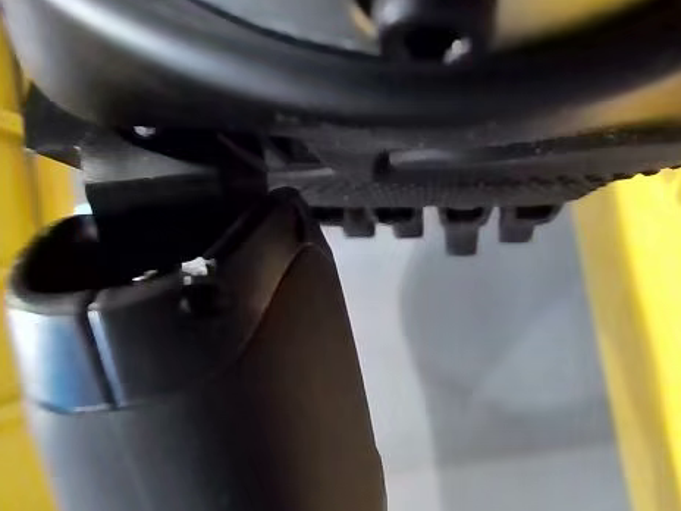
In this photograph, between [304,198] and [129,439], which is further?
[304,198]

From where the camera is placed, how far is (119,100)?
6.7 cm

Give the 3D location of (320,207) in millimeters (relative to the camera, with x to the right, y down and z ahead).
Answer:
(-4, -10, 100)

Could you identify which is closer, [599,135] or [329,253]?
[599,135]

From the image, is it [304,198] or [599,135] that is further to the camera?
[304,198]

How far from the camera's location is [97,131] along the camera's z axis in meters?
0.072

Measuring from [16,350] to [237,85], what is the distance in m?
0.046

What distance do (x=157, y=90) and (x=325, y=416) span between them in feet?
0.187

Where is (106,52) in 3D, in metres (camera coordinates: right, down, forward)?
(-0.030, -0.026, 0.061)

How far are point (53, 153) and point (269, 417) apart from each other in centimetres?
5.4

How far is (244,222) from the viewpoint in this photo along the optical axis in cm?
7.0

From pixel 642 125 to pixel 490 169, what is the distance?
0.023m

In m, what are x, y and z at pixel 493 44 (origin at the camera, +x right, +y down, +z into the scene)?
(0.019, -0.026, 0.054)

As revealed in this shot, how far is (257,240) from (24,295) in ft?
0.103

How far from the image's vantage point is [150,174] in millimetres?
73

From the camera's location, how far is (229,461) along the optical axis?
2.47 inches

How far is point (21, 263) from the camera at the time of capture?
0.238 feet

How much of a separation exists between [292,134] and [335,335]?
3.9cm

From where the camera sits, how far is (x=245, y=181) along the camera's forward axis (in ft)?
0.242

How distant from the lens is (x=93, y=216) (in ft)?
0.248

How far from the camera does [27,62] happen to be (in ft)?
0.220
